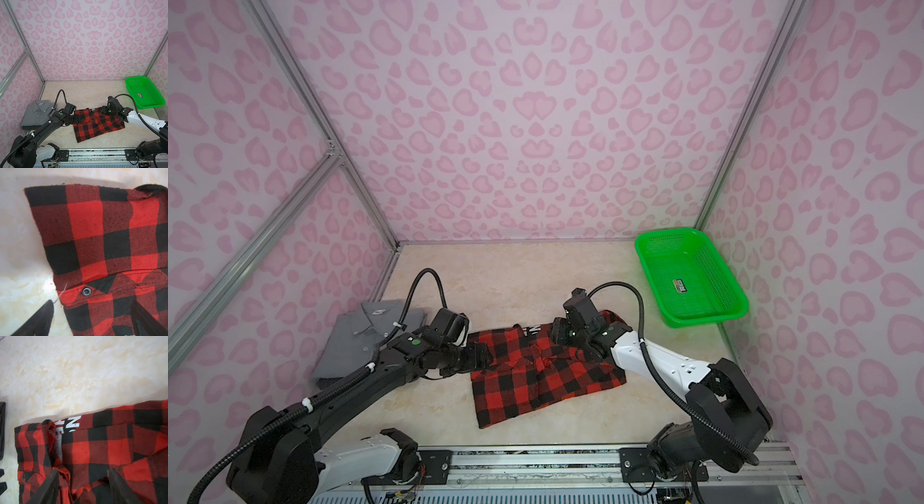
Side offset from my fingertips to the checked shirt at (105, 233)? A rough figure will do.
2 centimeters to the right.
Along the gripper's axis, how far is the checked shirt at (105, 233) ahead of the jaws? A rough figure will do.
6 centimeters.
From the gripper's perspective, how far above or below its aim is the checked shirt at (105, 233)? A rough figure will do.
5 centimeters up.
